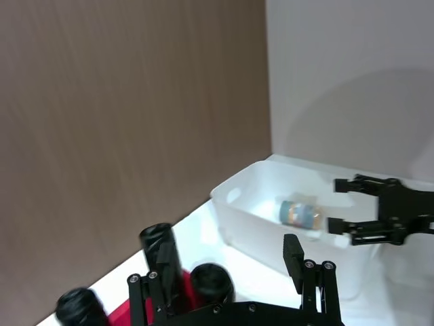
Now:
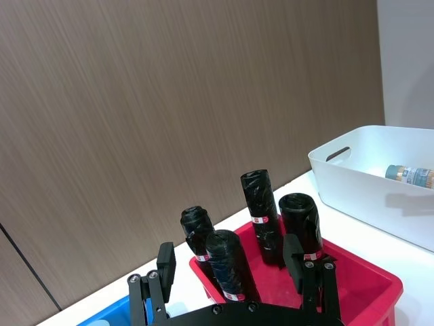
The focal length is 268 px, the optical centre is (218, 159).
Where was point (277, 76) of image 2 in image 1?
[177, 105]
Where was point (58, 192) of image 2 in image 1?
out of view
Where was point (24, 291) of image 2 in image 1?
out of view
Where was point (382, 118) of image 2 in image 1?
[269, 146]
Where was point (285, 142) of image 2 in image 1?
[184, 174]
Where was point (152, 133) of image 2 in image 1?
[13, 175]
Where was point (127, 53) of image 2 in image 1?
out of view
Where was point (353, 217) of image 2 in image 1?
[253, 257]
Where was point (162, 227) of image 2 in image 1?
[26, 299]
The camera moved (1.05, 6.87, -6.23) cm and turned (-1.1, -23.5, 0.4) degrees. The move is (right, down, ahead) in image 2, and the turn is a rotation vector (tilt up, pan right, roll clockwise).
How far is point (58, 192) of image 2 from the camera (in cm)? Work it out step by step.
Match in image 1: out of view, so can't triangulate
Depth ~ 47.9 cm
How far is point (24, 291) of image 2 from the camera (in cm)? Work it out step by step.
Match in image 1: out of view, so can't triangulate
Depth ~ 48.0 cm
